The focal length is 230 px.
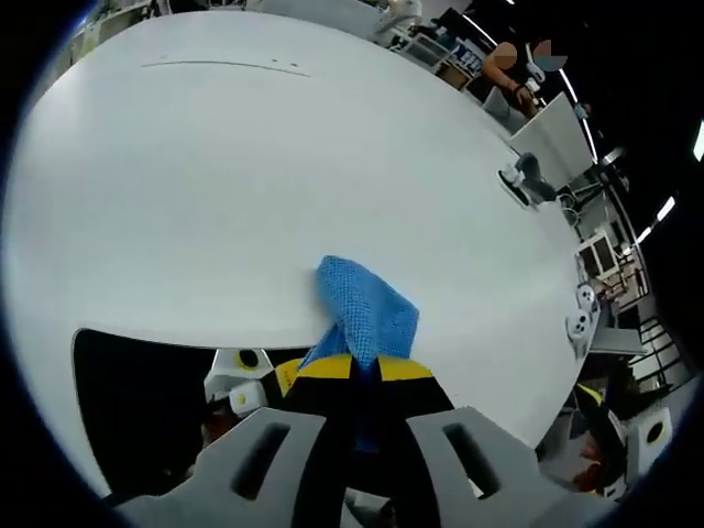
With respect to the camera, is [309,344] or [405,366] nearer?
[405,366]

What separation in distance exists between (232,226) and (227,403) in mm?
109

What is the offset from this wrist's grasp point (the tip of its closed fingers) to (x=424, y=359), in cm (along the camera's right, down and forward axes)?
(5.0, 2.5, 3.7)

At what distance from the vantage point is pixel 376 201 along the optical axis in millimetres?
206

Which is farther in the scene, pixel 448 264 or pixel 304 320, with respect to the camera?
pixel 448 264

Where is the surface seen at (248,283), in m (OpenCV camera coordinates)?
(-0.068, 0.014, 0.128)

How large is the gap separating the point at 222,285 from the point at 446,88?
97.3 centimetres

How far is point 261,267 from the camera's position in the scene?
136mm

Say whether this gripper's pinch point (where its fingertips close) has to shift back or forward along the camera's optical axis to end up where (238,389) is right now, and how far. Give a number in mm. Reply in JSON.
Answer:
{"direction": "back", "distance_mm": 30}

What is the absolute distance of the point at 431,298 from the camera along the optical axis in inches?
7.46

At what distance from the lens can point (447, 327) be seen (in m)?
0.184

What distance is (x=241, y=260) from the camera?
0.132 m

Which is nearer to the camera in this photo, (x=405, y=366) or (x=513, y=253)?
(x=405, y=366)

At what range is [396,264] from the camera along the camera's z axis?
0.611 ft

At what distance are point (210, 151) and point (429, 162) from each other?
26.2 cm

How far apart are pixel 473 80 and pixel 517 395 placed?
1.545 metres

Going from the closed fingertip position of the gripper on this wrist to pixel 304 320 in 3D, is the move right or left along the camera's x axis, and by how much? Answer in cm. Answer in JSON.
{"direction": "left", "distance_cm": 3.2}

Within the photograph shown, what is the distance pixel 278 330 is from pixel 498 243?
0.302 m

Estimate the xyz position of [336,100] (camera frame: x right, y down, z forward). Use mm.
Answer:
(-35, -213, 259)

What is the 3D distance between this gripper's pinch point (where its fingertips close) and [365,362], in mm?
19

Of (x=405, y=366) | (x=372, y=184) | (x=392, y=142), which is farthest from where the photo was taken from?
(x=392, y=142)

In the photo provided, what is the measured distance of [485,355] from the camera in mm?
193

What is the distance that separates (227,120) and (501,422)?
16.33 inches

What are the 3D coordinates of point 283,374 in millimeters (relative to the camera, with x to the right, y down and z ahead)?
(-42, 61, 108)

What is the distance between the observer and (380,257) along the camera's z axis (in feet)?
0.595

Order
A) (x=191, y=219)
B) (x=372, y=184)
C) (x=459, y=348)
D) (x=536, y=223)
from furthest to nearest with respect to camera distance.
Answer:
(x=536, y=223)
(x=372, y=184)
(x=459, y=348)
(x=191, y=219)

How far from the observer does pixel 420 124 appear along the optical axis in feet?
1.118
